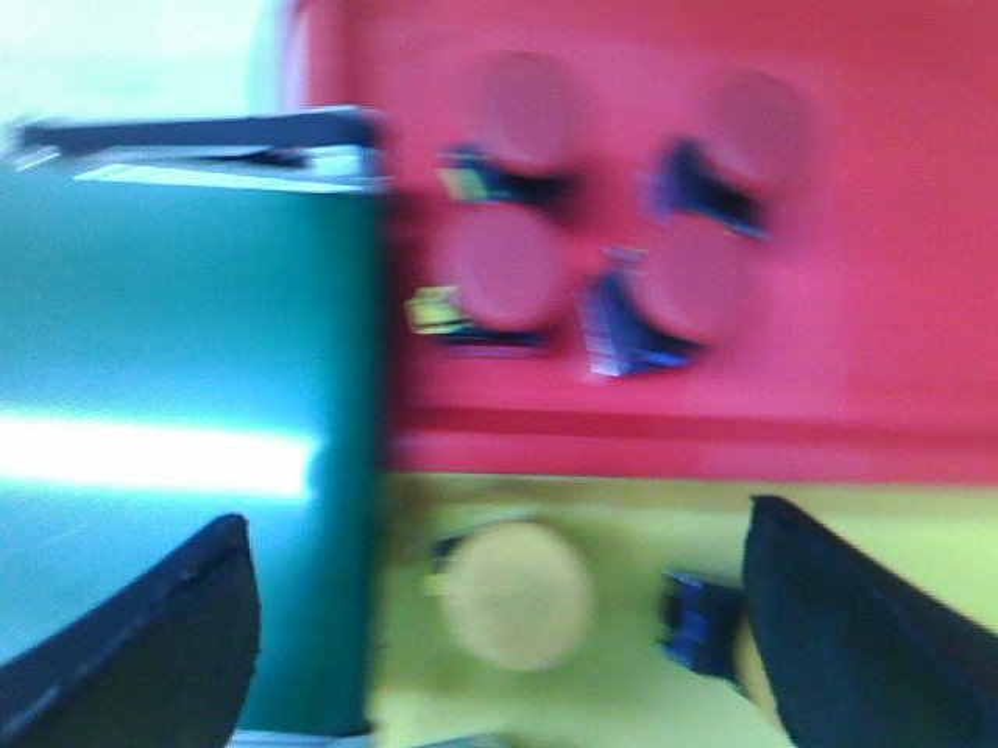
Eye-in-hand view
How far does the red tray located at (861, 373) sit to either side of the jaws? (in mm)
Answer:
Right 143 millimeters.
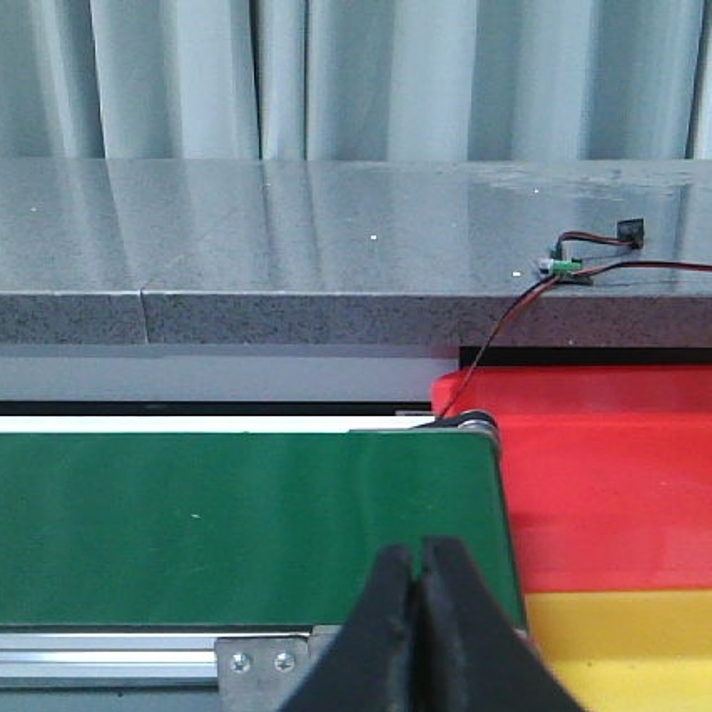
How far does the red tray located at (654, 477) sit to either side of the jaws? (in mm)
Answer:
Right 145 millimeters.
